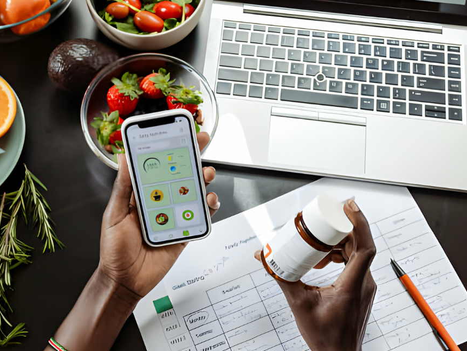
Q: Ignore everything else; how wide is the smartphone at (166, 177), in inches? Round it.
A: 3 inches
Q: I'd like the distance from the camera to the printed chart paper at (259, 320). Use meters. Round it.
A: 0.55 meters
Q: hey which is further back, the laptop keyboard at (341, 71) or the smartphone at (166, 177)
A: the laptop keyboard
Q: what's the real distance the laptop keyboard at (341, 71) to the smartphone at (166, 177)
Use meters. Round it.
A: 0.25 meters
